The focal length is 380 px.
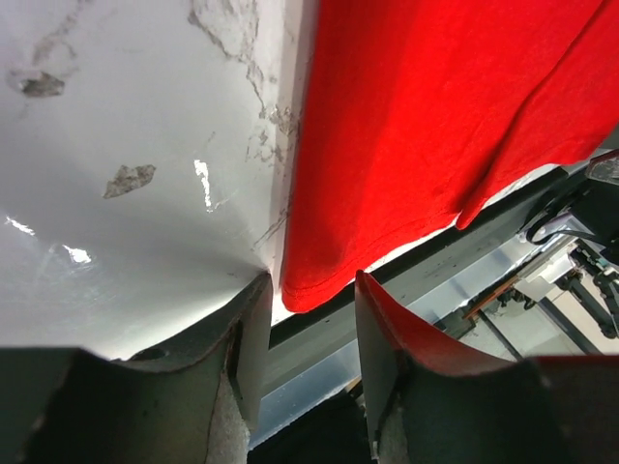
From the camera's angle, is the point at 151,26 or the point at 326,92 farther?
the point at 326,92

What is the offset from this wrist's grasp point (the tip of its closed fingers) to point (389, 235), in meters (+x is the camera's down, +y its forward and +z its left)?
(-0.018, 0.025, -0.036)

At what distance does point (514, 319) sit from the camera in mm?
3167

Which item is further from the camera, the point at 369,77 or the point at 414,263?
the point at 414,263

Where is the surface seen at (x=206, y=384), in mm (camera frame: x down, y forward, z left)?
(25, 61, 18)

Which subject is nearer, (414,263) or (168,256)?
(168,256)

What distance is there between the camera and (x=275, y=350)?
24.1 centimetres

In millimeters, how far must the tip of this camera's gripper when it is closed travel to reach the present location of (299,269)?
9

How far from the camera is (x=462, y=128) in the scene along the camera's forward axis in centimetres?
13.6

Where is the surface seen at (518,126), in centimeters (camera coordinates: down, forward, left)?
(-4.6, 16.0, -8.7)

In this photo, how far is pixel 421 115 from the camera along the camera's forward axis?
0.371 feet

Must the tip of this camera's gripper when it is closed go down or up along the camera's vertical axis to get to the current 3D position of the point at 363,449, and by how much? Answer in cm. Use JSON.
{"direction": "down", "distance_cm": 49.7}

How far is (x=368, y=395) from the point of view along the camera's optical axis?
11.0 cm

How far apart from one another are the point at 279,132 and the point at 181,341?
2.08 inches

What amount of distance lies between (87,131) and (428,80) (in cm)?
8.3

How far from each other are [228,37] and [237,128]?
2.1cm

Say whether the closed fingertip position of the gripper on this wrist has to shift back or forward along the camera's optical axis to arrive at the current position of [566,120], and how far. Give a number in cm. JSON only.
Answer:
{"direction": "forward", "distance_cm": 4.6}

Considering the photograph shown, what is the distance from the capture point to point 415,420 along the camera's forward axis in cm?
6.0

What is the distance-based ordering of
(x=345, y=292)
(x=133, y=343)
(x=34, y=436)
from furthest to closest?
(x=345, y=292) > (x=133, y=343) > (x=34, y=436)

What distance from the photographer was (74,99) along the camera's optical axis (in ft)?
0.192

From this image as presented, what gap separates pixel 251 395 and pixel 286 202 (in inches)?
2.23

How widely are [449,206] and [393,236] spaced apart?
37 millimetres

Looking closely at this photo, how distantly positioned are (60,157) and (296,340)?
21.0 centimetres

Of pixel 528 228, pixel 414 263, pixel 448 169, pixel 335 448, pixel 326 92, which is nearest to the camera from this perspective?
pixel 326 92

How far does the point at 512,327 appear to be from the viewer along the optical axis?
124.79 inches

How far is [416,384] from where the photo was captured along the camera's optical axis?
0.189ft

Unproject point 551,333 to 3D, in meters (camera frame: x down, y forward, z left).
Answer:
(0.805, 3.041, -1.917)
